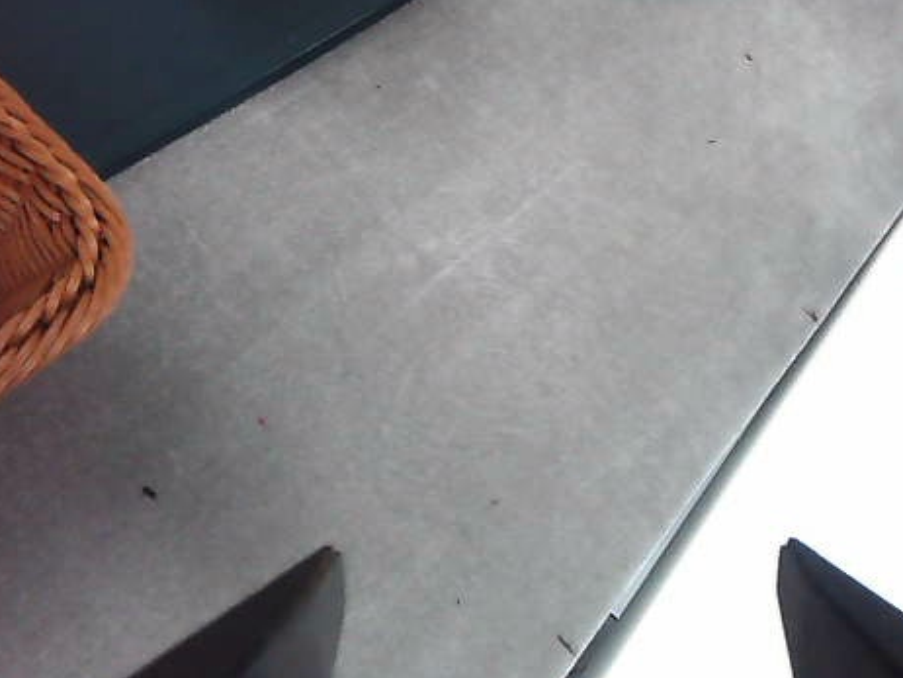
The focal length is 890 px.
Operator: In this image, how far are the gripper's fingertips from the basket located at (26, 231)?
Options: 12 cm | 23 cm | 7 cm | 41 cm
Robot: 23 cm
